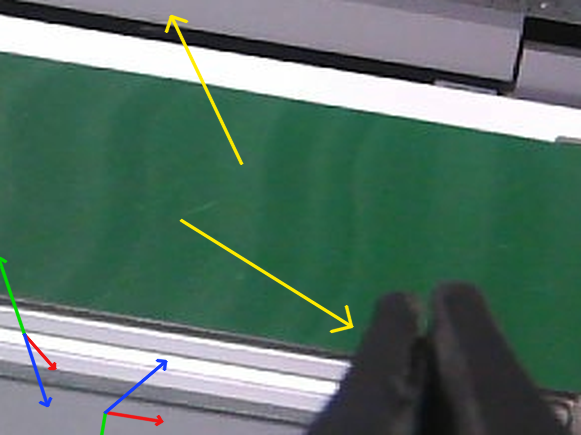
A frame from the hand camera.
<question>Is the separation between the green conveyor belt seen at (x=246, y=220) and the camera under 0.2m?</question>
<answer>No.</answer>
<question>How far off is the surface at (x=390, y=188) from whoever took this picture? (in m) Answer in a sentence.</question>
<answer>The depth of the surface at (x=390, y=188) is 0.359m.</answer>
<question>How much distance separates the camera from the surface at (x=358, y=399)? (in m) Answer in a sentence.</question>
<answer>The depth at the surface at (x=358, y=399) is 0.089m.</answer>
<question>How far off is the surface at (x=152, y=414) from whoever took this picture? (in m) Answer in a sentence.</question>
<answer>The camera is separated from the surface at (x=152, y=414) by 0.316m.</answer>
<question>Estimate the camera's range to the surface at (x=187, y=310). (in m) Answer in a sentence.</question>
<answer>From the viewpoint of this photo, the surface at (x=187, y=310) is 0.298m away.</answer>
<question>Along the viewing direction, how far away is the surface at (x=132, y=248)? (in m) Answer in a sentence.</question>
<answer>The estimated depth of the surface at (x=132, y=248) from the camera is 0.319m.</answer>
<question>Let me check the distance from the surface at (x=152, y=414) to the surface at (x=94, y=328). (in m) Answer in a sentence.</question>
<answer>The surface at (x=152, y=414) and the surface at (x=94, y=328) sit about 0.039m from each other.</answer>
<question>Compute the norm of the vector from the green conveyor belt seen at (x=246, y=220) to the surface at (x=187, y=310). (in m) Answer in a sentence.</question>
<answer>The Euclidean distance from the green conveyor belt seen at (x=246, y=220) to the surface at (x=187, y=310) measures 0.049m.</answer>
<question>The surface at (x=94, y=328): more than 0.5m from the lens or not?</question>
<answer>No.</answer>
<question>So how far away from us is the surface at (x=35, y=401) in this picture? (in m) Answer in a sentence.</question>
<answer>The estimated depth of the surface at (x=35, y=401) from the camera is 0.318m.</answer>
